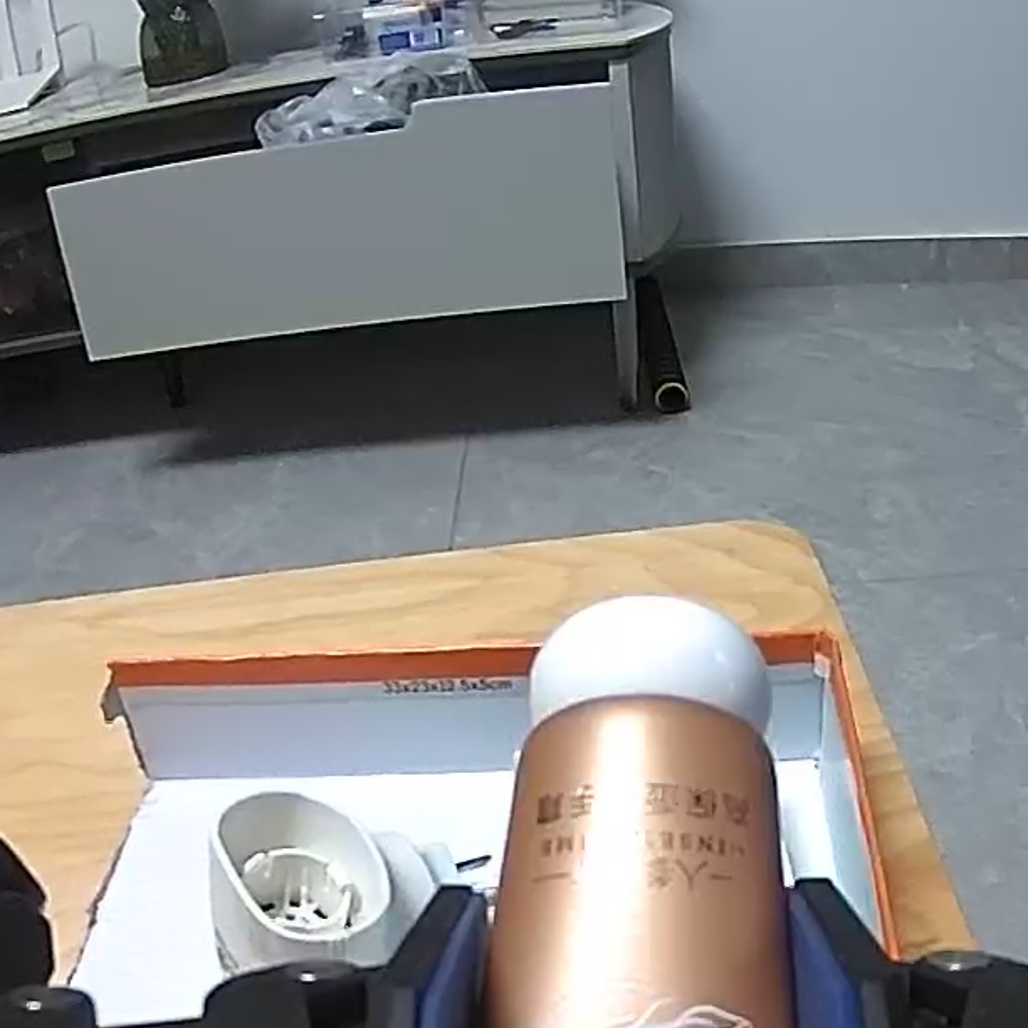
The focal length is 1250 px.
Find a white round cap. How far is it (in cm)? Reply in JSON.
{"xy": [650, 659], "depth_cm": 14.2}
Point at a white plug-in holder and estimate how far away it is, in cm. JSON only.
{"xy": [301, 879], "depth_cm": 29.5}
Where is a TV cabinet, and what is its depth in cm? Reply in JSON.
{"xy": [351, 224], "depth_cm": 118.8}
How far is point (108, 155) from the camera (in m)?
1.216
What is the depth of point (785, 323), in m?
1.603
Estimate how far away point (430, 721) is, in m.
0.367
